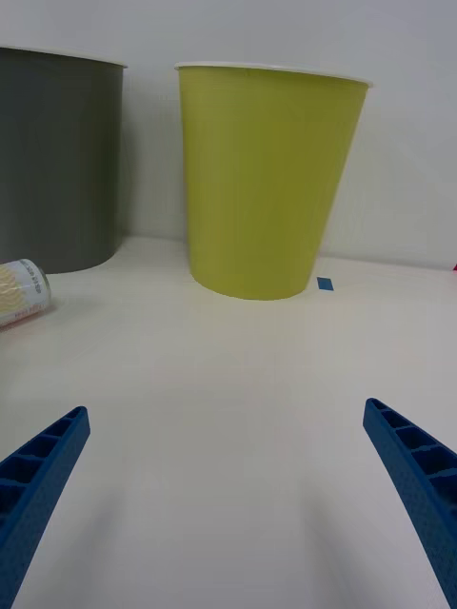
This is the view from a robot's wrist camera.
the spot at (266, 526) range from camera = 0.203 metres
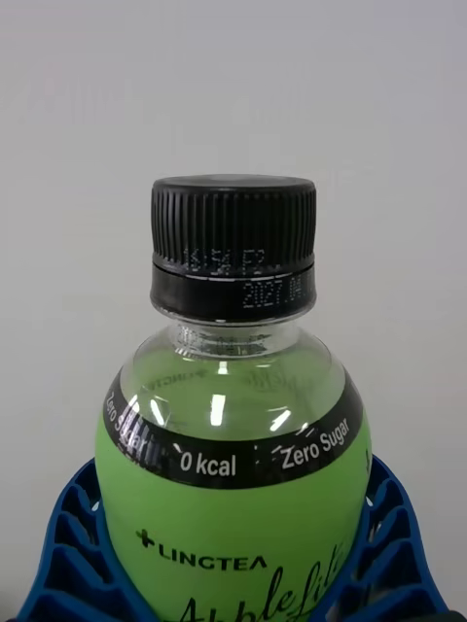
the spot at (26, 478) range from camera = 0.216 metres
